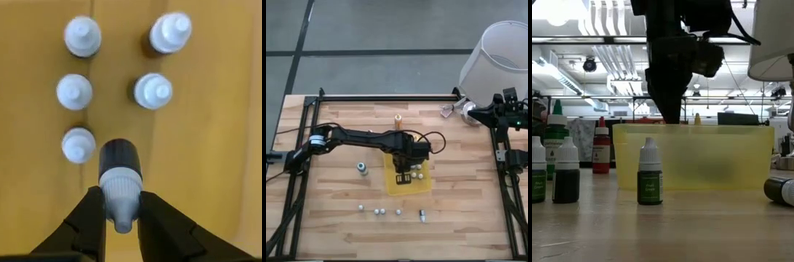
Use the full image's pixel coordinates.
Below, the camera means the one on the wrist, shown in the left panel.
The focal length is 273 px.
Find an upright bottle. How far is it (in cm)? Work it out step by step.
Location: (79, 144)
Edges: (61, 145), (95, 145)
Apparent size = 95 - 61 = 34 px
Real size ≈ 1.7 cm
Distance = focal length · real size / apparent size = 273 · 1.7 / 34 = 13.6 cm
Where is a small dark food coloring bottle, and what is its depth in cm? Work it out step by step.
Location: (121, 155)
Edges: (101, 187), (142, 184)
Apparent size = √((142 - 101)² + (187 - 184)²) = 41 px
Real size ≈ 1.6 cm
Distance = focal length · real size / apparent size = 273 · 1.6 / 41 = 10.7 cm
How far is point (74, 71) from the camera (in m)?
0.166
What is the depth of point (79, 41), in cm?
12.2
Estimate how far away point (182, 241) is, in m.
0.066
